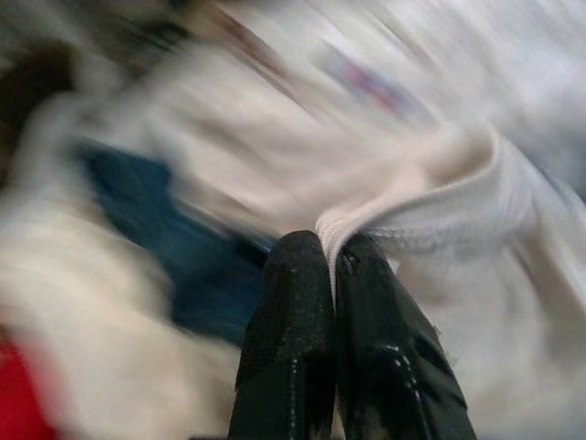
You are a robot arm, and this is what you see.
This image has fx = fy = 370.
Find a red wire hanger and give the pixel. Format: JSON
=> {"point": null}
